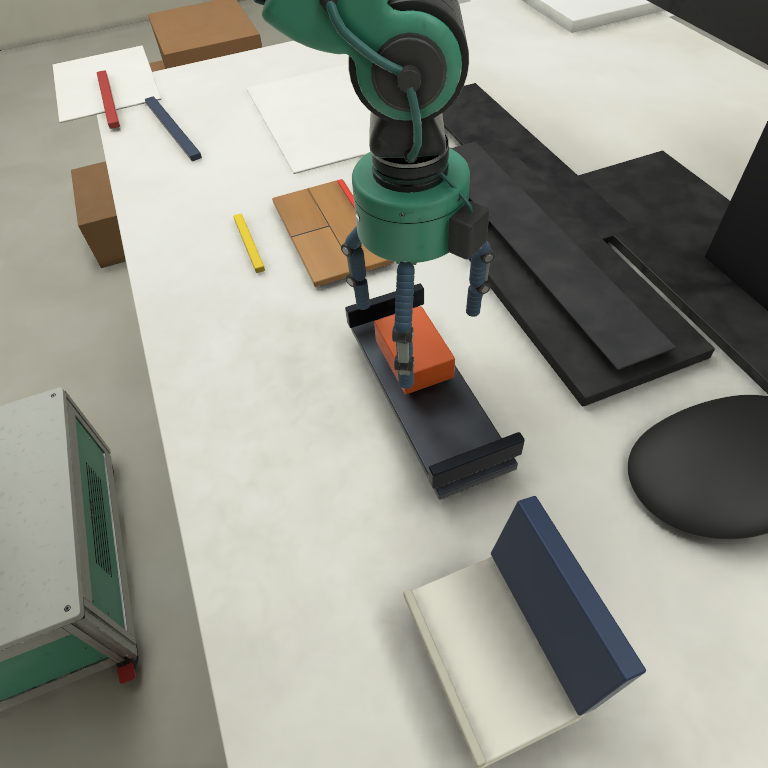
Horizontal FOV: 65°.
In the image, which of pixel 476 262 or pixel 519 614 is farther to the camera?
pixel 476 262

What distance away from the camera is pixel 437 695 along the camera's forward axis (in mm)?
513

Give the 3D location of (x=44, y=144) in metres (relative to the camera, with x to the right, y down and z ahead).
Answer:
(-1.487, -1.049, 2.631)

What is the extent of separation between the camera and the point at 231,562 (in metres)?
0.60

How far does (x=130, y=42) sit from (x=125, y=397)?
2.53m

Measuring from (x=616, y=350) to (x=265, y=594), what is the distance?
466 mm

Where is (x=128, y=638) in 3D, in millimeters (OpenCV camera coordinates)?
(-511, 509, 1201)

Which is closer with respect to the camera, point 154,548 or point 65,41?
point 154,548

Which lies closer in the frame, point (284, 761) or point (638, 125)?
point (284, 761)

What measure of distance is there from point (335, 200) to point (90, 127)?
232.6 centimetres

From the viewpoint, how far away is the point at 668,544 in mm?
584

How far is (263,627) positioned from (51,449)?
0.89 m

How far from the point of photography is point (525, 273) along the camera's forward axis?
809mm

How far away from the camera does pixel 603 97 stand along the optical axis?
44.30 inches

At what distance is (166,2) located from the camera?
3.42 meters

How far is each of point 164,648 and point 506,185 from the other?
45.14 inches

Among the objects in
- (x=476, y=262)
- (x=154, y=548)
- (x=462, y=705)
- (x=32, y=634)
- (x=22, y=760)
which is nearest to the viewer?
(x=462, y=705)

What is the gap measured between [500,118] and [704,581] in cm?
83.5

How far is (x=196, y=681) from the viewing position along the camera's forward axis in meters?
1.24

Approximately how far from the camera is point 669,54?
121.9cm

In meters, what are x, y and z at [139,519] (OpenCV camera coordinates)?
(-0.600, 0.333, 1.475)

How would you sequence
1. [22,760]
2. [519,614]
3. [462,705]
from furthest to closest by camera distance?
[22,760]
[519,614]
[462,705]

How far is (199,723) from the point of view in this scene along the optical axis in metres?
1.19
